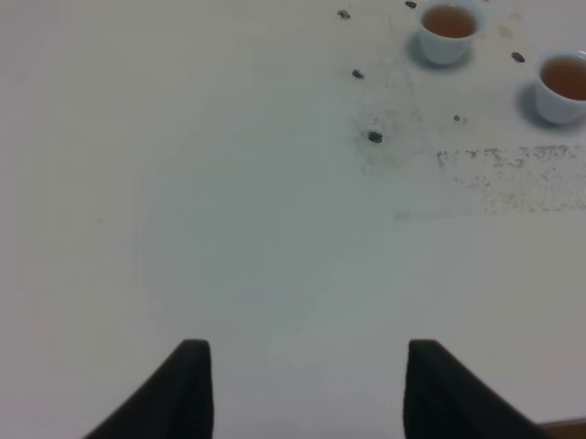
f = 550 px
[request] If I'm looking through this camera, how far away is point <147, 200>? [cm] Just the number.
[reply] 39.1
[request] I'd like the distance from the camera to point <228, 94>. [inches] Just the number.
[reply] 17.7
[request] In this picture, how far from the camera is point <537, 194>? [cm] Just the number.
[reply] 41.0
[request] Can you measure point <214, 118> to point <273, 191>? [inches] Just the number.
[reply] 3.3
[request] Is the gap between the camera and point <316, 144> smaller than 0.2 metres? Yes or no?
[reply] No.
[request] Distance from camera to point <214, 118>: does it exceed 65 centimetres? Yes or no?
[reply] No.
